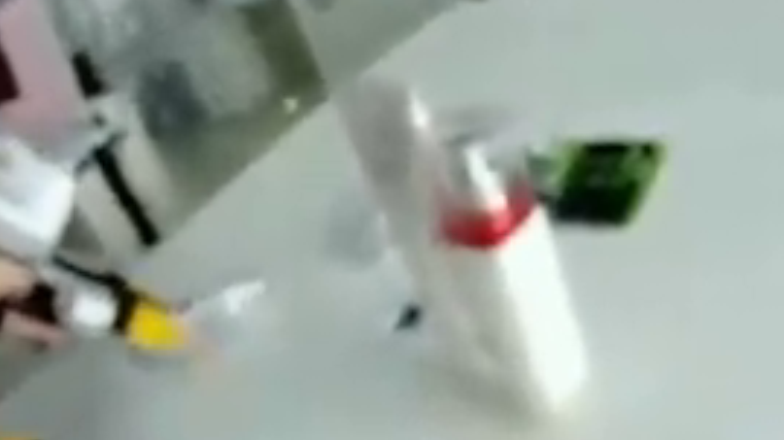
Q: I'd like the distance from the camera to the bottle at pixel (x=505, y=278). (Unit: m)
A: 0.260 m
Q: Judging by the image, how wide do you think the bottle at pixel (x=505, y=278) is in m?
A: 0.054 m
